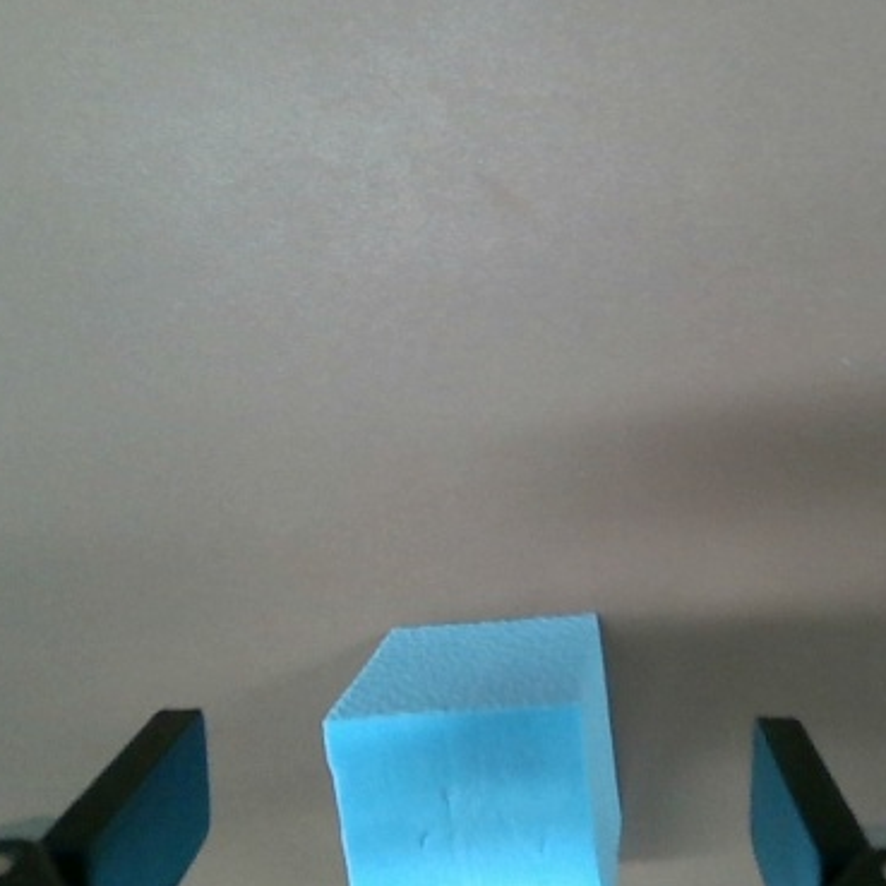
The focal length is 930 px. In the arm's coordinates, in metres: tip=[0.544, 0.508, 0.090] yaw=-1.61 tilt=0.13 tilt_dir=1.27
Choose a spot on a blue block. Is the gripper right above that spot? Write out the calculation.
Blue block: at (476, 791)
Where the gripper would land: (549, 586)
Offset right in the image ≈ -0.009 m
Offset up in the image ≈ -0.026 m
Image right, in the arm's axes = (cos(yaw), sin(yaw)) = (cos(-1.61), sin(-1.61)) = (-0.039, -0.999)
Image up, in the arm's axes = (-sin(yaw), cos(yaw)) = (0.999, -0.039)
Move = offset right × image right + offset up × image up = -0.009 × (-0.039, -0.999) + (-0.026) × (0.999, -0.039) = (-0.026, 0.010) m
Target = tip + move = (0.544, 0.508) + (-0.026, 0.010) = (0.518, 0.518) m
Length of the move = √((-0.026)² + 0.010²) = 0.028 m
Lined up (within 0.02 m)? 0.028 ≥ 0.02, so no
